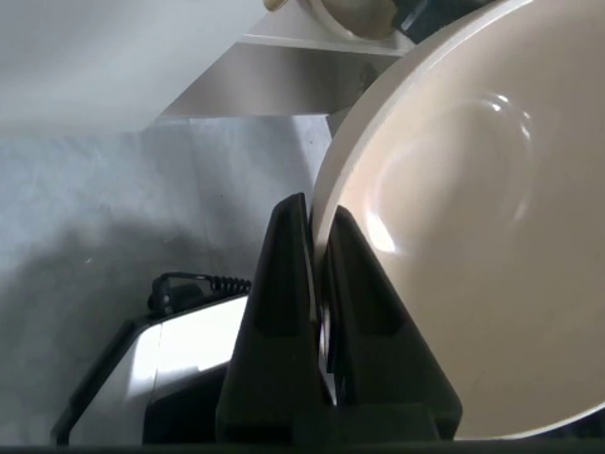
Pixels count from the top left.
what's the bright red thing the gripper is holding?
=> it's not red, the gripper is holding a cream-coloured bowl or plate.
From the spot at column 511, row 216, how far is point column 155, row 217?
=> Close to 65.7 cm.
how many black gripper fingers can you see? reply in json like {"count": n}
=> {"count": 2}
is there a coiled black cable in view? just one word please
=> yes
